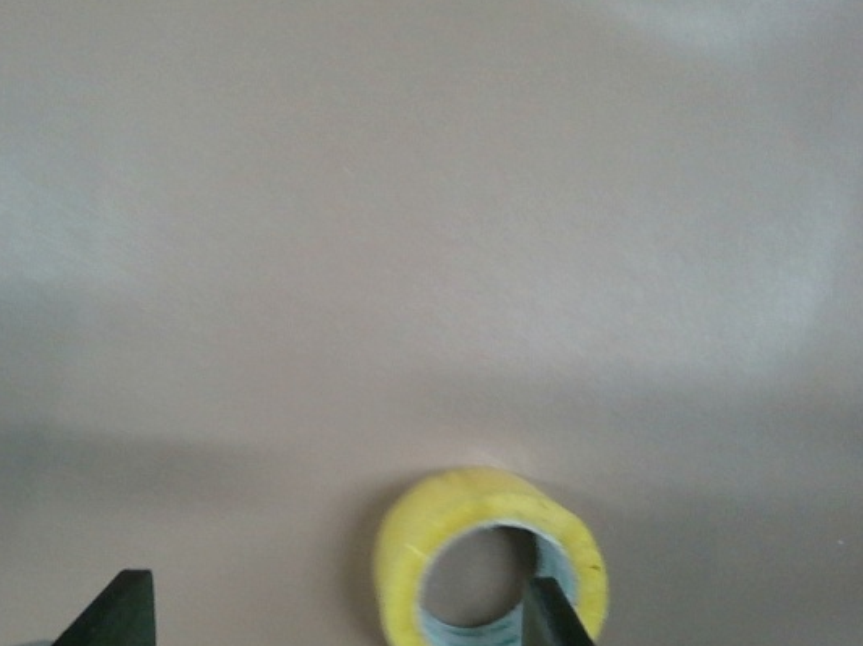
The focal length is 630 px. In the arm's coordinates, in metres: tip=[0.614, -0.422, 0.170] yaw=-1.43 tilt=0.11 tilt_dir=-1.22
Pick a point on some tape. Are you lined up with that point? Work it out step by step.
Tape: pixel (491, 609)
Going straight down, the gripper lands at: (324, 470)
Offset right in the picture ≈ 0.090 m
Offset up in the picture ≈ -0.083 m
Picture right, in the arm's axes = (cos(yaw), sin(yaw)) = (cos(-1.43), sin(-1.43)) = (0.140, -0.990)
Picture up, in the arm's axes = (-sin(yaw), cos(yaw)) = (0.990, 0.140)
Move = offset right * picture right + offset up * picture up = 0.090 * (0.140, -0.990) + (-0.083) * (0.990, 0.140) = (-0.070, -0.101) m
Goal = tip + move = (0.614, -0.422) + (-0.070, -0.101) = (0.544, -0.523) m
Length of the move = sqrt((-0.070)^2 + (-0.101)^2) = 0.123 m
Lined up (within 0.02 m)? 0.123 >= 0.02, so no
